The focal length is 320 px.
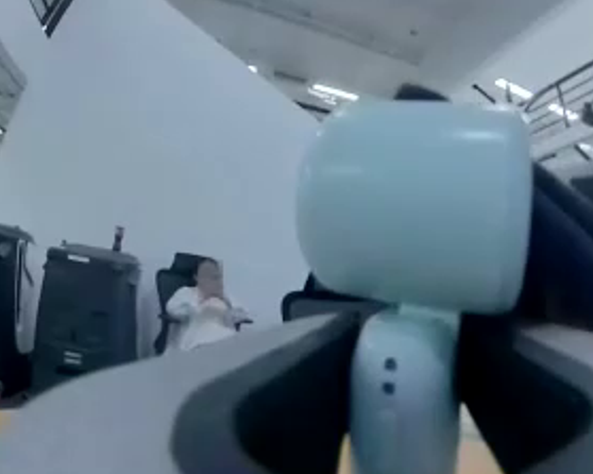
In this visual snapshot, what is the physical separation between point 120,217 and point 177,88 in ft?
3.751

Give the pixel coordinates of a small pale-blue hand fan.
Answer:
(411, 202)

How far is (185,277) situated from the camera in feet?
7.864

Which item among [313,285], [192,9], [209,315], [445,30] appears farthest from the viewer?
[192,9]

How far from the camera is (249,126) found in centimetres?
273.7

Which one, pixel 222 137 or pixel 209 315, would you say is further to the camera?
pixel 222 137

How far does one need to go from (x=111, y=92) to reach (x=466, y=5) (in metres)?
4.913

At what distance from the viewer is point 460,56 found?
4.672 metres

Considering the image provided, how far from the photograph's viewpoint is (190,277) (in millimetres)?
2412

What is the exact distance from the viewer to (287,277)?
2.715 m

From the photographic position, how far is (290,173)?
2.810m

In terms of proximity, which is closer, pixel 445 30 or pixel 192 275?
pixel 192 275

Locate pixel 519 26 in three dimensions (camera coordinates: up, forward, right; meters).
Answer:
(3.295, 3.501, 3.440)

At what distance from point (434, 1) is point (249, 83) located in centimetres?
350.6

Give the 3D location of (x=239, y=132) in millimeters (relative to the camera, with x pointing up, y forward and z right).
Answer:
(866, 2704, -515)

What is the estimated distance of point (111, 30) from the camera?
2.429m

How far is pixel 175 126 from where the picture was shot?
2.549 meters

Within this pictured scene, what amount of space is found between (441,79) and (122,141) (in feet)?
18.904
